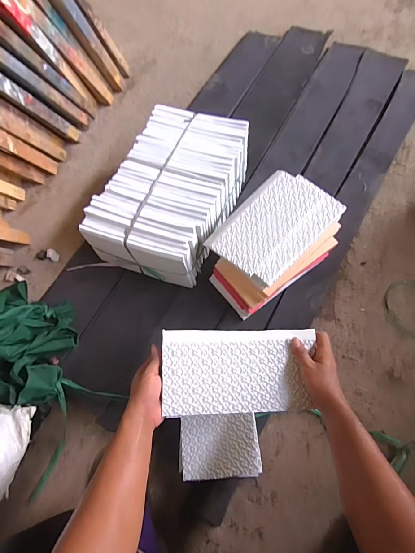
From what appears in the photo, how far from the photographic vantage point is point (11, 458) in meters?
0.637

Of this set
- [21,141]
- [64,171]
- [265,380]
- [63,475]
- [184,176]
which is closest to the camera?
[265,380]

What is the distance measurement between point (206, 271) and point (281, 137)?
0.539 metres

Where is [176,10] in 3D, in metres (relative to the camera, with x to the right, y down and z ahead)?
(-0.123, -1.077, 1.516)

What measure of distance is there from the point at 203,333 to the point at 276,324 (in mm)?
315

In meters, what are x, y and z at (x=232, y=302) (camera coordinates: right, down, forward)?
(0.069, 0.077, 0.849)

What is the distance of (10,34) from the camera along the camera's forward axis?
0.885m

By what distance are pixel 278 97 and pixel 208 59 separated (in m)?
0.351

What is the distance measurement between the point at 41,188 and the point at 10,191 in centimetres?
9.5

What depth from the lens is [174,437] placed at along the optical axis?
2.280 feet

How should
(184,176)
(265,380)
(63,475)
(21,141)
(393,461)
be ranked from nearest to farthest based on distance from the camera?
1. (265,380)
2. (393,461)
3. (63,475)
4. (184,176)
5. (21,141)

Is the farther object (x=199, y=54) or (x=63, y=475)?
(x=199, y=54)

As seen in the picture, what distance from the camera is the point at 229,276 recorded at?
0.810 metres

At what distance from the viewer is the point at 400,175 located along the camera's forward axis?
1016 millimetres

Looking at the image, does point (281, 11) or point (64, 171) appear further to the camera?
point (281, 11)

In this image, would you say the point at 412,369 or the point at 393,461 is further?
the point at 412,369

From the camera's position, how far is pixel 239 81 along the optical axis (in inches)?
48.61

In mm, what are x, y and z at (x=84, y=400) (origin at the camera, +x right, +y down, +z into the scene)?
(-294, 302, 736)

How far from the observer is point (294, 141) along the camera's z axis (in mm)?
1095

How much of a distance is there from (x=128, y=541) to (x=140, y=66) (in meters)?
1.514

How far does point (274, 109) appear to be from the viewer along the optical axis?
1170mm

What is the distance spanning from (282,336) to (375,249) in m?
0.482

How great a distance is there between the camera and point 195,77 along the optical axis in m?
1.316
